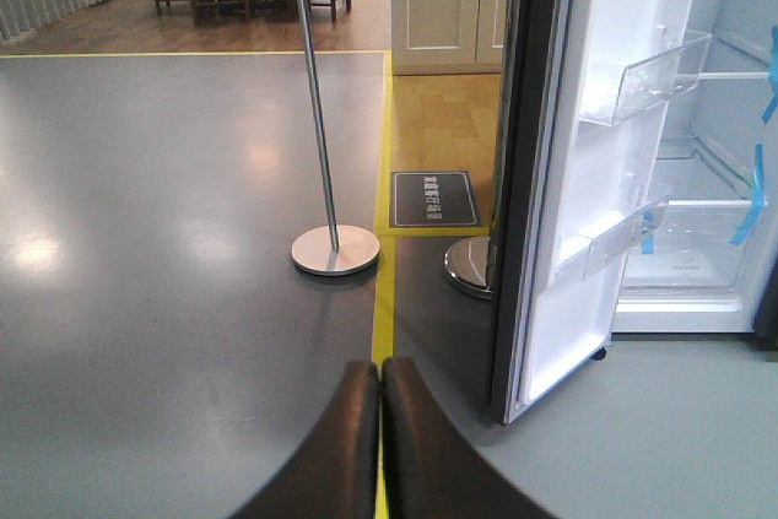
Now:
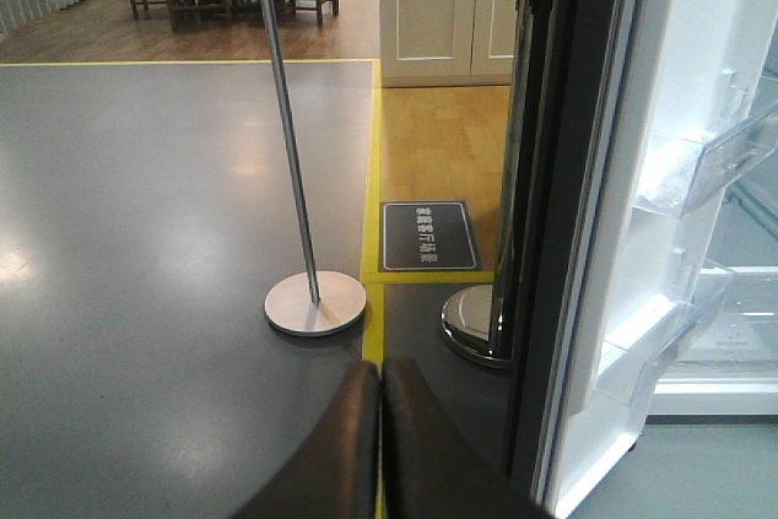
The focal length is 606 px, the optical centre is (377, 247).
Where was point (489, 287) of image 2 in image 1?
[486, 239]
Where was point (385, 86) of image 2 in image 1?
[396, 74]
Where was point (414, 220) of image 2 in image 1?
[421, 186]
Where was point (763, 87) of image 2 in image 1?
[687, 37]
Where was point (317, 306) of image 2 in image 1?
[336, 251]
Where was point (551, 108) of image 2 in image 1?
[520, 46]
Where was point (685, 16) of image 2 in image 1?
out of view
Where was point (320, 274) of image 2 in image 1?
[339, 226]
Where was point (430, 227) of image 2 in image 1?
[436, 192]
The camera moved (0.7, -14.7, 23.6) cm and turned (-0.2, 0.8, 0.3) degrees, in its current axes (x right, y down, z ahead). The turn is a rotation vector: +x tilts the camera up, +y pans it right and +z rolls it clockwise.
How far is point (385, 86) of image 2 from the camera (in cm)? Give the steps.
Same point in image 1: (396, 74)
Lens distortion: small
With the camera's turn undone = (396, 74) rotated by (0.2, -0.8, -0.3) degrees = (387, 72)
Parallax in y = 72 - 86 = -14 px
Pixels from centre = 72 - 247 = -175 px
Depth = (focal length * move down - pixels from centre * move ahead) / parallax = (606 * (-14.7) - (-175) * 23.6) / (-14) = (-8908.2 - (-4130)) / (-14) = -4778.2 / (-14) = 341.3 cm
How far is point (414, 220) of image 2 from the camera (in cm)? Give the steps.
Same point in image 1: (421, 186)
Lens distortion: small
With the camera's turn undone = (421, 186) rotated by (0.2, -0.8, -0.3) degrees = (412, 184)
Parallax in y = 184 - 220 = -36 px
Pixels from centre = 184 - 247 = -63 px
Depth = (focal length * move down - pixels from centre * move ahead) / parallax = (606 * (-14.7) - (-63) * 23.6) / (-36) = (-8908.2 - (-1486.8)) / (-36) = -7421.4 / (-36) = 206.1 cm
